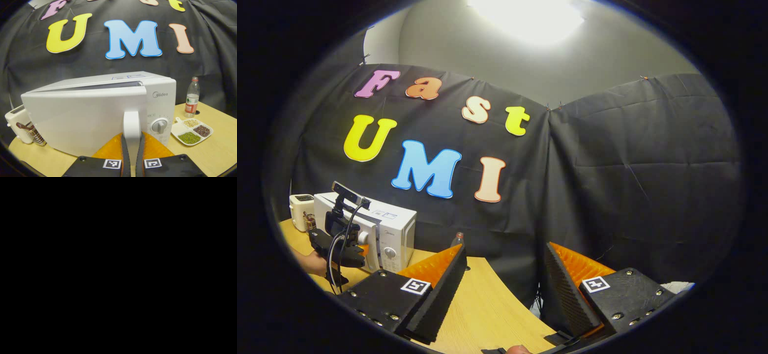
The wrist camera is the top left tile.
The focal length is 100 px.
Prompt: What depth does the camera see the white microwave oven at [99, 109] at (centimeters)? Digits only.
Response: 15.1

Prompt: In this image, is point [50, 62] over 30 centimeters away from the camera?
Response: yes

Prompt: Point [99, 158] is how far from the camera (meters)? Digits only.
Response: 0.074

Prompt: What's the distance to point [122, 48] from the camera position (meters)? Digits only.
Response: 0.558

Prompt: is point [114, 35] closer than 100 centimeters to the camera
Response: yes

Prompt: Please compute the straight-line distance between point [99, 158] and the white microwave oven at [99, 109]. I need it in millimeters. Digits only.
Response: 87

